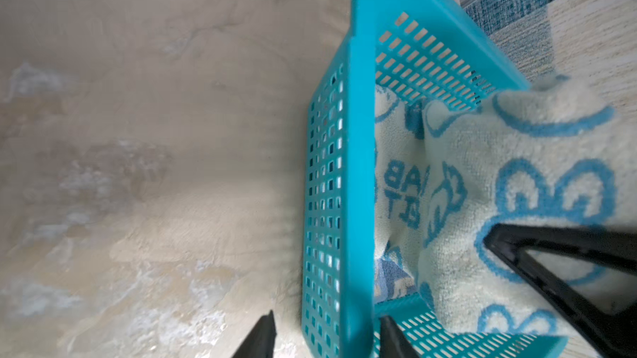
What move do the gripper fingers need, in their own frame, to reach the teal plastic basket near (414, 46) in cm? Round it. -> right: 7 cm, up: 10 cm, forward: 14 cm
